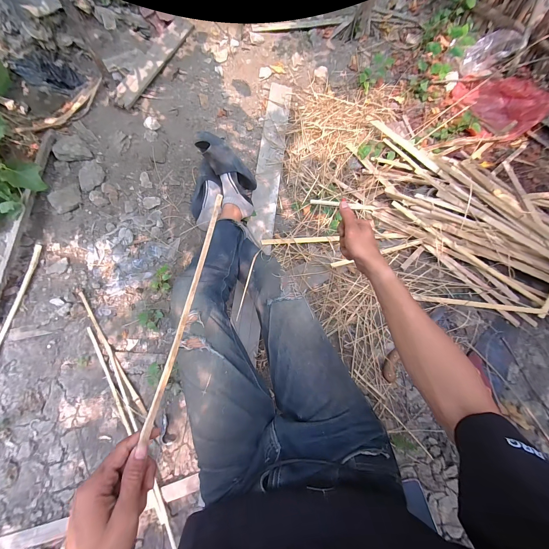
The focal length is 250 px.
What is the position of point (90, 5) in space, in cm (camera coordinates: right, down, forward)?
(-77.2, -112.8, 103.4)

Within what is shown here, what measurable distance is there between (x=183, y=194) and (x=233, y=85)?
600mm

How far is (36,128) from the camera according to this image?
0.943 meters

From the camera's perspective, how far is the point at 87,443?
72.8 centimetres

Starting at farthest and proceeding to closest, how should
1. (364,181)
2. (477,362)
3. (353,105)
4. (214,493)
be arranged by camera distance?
1. (353,105)
2. (364,181)
3. (477,362)
4. (214,493)

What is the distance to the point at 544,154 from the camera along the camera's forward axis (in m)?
1.016

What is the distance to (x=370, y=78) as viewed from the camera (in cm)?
121.2

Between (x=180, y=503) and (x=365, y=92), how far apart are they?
172.2 cm

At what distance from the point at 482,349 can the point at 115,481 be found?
95.0 cm

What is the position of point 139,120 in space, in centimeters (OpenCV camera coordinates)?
(-58.0, -66.2, 105.9)

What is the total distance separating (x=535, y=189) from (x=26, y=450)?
1990mm

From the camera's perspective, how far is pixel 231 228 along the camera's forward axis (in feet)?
2.542

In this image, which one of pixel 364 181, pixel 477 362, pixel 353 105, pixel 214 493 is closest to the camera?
pixel 214 493

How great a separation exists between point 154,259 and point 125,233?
0.165 m

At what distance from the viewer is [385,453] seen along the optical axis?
0.430 m

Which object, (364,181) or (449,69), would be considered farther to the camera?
(449,69)

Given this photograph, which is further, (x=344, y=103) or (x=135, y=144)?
(x=344, y=103)

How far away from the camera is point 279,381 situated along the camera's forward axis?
0.542m

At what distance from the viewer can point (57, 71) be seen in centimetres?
102.3

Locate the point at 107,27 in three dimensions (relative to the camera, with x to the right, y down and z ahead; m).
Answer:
(-0.730, -1.078, 1.076)

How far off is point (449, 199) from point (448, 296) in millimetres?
369

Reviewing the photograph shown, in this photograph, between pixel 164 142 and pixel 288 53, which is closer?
pixel 164 142

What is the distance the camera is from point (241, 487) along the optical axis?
40.1 centimetres
